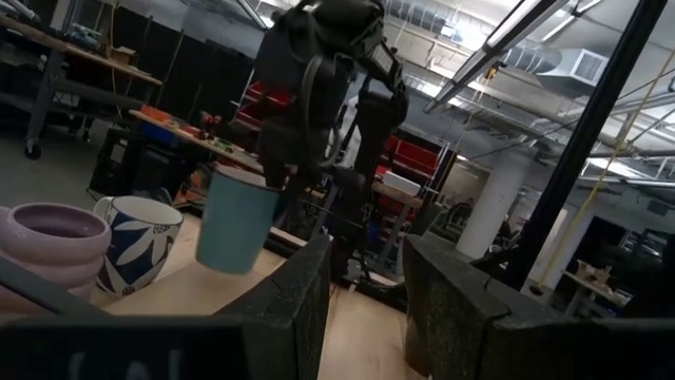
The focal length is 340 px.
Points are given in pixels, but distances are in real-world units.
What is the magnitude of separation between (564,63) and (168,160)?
3719 millimetres

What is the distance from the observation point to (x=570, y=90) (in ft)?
11.387

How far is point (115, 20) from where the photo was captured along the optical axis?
13.539ft

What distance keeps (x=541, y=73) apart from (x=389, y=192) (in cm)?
205.0

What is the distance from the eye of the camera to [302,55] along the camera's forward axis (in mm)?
330

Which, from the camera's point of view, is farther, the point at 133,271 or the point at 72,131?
the point at 72,131

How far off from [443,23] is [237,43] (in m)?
2.773

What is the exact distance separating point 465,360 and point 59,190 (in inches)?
130.74

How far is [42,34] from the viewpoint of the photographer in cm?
294.3

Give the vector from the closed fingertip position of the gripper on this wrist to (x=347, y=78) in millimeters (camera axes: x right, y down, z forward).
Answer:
(-1, -151, 284)

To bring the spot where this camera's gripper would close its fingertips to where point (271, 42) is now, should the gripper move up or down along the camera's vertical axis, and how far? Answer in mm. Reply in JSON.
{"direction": "up", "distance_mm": 168}

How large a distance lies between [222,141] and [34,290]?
335.1 centimetres

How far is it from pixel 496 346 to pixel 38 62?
175.83 inches

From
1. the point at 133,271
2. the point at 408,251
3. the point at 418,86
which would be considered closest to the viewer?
the point at 408,251

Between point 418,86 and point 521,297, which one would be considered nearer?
point 521,297

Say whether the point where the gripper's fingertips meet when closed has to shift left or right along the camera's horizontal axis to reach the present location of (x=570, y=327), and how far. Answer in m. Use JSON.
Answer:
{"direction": "right", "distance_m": 0.018}

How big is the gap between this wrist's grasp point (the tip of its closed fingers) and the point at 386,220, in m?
3.166

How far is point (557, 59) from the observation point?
3.275 metres

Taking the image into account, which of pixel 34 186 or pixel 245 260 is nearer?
pixel 245 260

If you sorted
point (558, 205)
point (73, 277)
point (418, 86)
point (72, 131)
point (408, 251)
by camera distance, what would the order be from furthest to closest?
point (418, 86) → point (72, 131) → point (558, 205) → point (73, 277) → point (408, 251)

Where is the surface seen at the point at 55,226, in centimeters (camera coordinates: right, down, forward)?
(-28.6, 3.3, 34.0)

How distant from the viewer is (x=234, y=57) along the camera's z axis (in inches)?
165.79

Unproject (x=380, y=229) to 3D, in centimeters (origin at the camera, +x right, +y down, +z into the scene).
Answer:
(38.4, 34.4, 324.7)

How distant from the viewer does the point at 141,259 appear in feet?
1.328

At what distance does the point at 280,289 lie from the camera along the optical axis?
0.226ft

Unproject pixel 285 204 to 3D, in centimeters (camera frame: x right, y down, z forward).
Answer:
(-7.0, 1.4, 44.1)

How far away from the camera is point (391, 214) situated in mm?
3195
